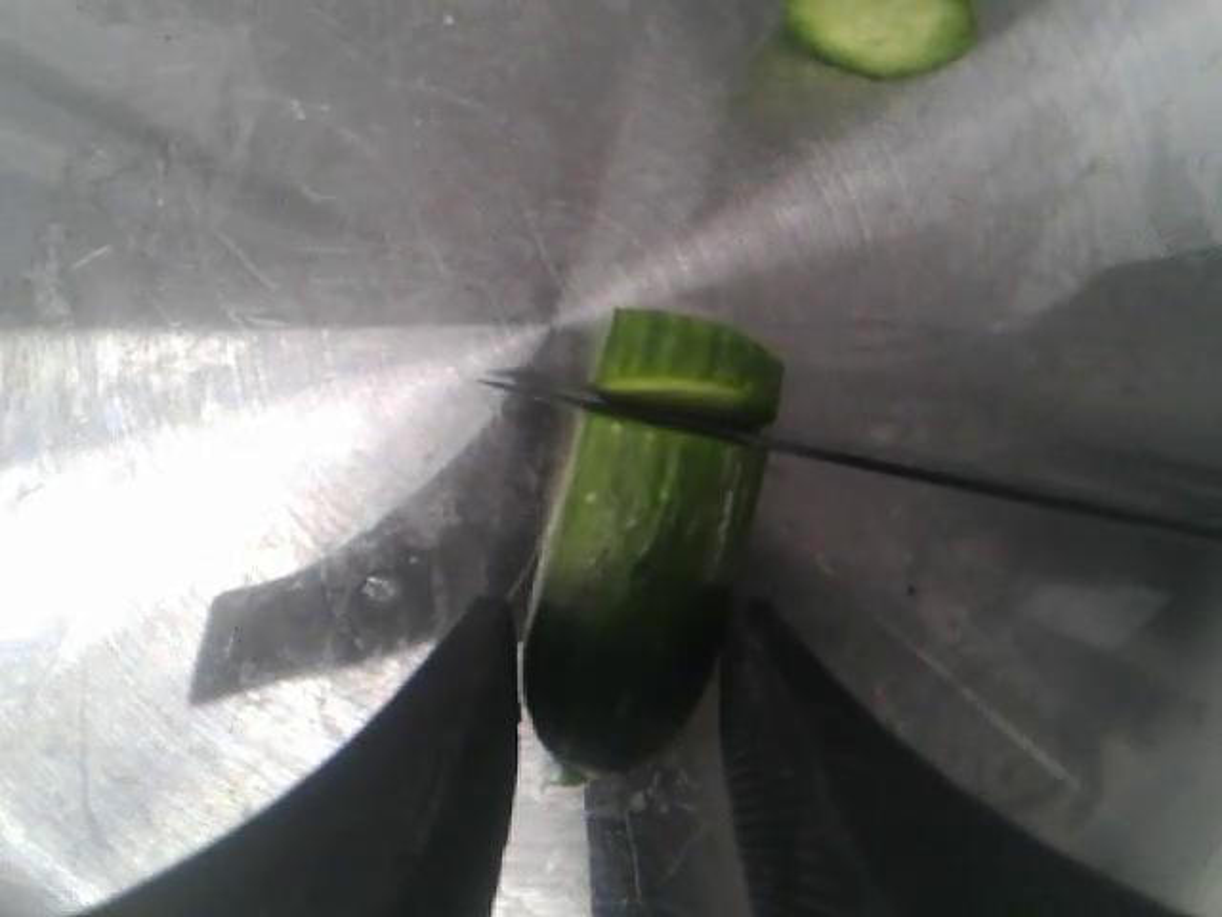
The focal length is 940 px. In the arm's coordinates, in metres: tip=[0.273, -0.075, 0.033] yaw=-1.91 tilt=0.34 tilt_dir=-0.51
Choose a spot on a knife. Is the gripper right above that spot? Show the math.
Knife: pixel (524, 383)
Where the gripper would land: (621, 666)
Gap right in the picture ~ -0.013 m
Gap up in the picture ~ 0.036 m
Picture right, in the arm's axes = (cos(yaw), sin(yaw)) = (cos(-1.91), sin(-1.91)) = (-0.333, -0.943)
Picture up, in the arm's axes = (-sin(yaw), cos(yaw)) = (0.943, -0.333)
Move = gap right * picture right + gap up * picture up = -0.013 * (-0.333, -0.943) + 0.036 * (0.943, -0.333) = (0.038, 0.000) m
Goal = tip + move = (0.273, -0.075) + (0.038, 0.000) = (0.311, -0.075) m
Distance to move = sqrt(0.038**2 + 0.000**2) = 0.038 m
Lined up (within 0.02 m)? 0.038 >= 0.02, so no
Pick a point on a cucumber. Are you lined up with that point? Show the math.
Cucumber: pixel (884, 39)
Where the gripper would land: (621, 666)
Gap right in the picture ~ 0.034 m
Gap up in the picture ~ 0.081 m
Picture right, in the arm's axes = (cos(yaw), sin(yaw)) = (cos(-1.91), sin(-1.91)) = (-0.333, -0.943)
Picture up, in the arm's axes = (-sin(yaw), cos(yaw)) = (0.943, -0.333)
Move = gap right * picture right + gap up * picture up = 0.034 * (-0.333, -0.943) + 0.081 * (0.943, -0.333) = (0.065, -0.059) m
Goal = tip + move = (0.273, -0.075) + (0.065, -0.059) = (0.338, -0.134) m
Distance to move = sqrt(0.065**2 + (-0.059)**2) = 0.088 m
Lined up (within 0.02 m)? 0.088 >= 0.02, so no
